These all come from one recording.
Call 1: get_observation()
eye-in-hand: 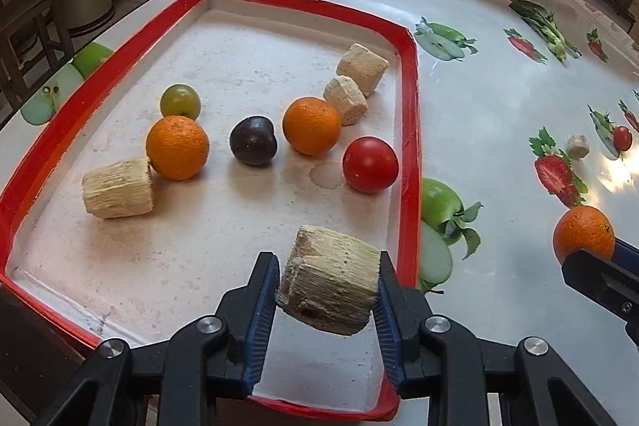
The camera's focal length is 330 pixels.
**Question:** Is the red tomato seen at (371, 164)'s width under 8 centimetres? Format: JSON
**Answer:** {"estimate": true}

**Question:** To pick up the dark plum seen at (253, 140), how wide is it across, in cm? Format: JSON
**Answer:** {"estimate_cm": 2.6}

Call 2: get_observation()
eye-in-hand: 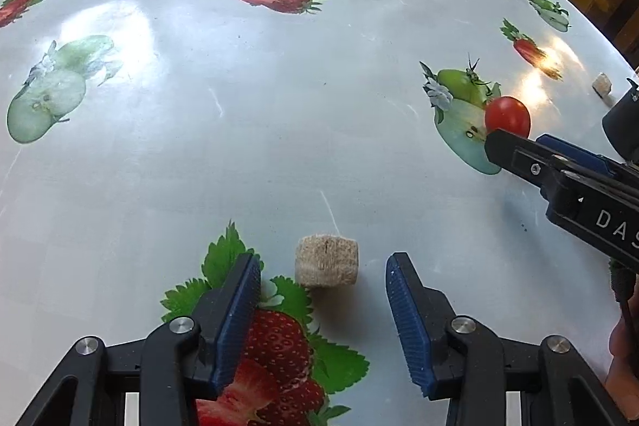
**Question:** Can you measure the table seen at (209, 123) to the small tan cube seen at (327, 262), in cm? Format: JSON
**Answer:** {"estimate_cm": 9.3}

